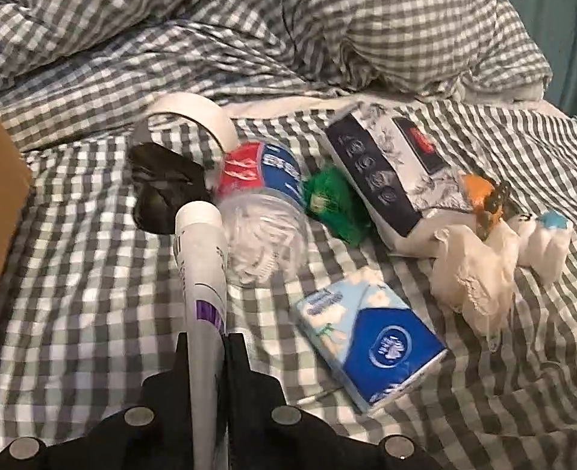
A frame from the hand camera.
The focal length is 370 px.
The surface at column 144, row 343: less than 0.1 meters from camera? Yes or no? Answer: no
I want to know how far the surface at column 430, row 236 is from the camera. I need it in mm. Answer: 226 millimeters
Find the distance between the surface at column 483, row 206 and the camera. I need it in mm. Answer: 252 millimeters
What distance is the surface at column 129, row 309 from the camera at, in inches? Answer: 8.0 inches
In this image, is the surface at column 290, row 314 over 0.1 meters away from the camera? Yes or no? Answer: yes
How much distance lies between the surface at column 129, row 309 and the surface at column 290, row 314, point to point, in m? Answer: 0.097 meters
